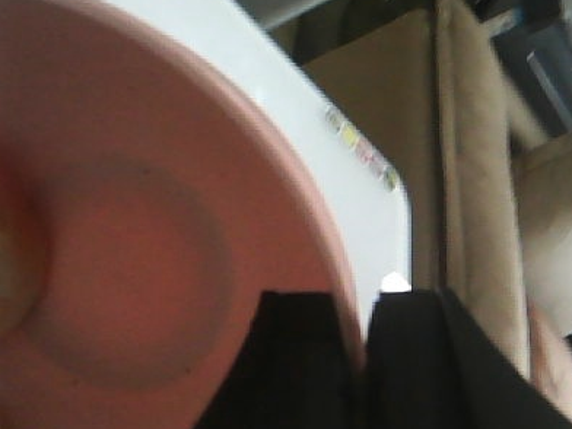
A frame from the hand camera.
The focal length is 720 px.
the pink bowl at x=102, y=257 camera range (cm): 18
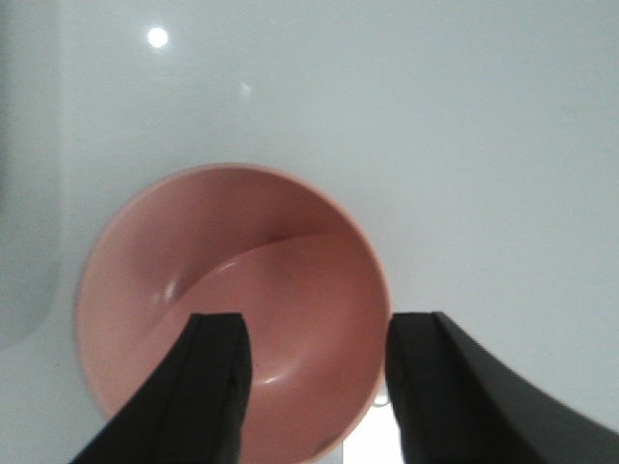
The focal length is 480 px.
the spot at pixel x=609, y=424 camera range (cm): 25
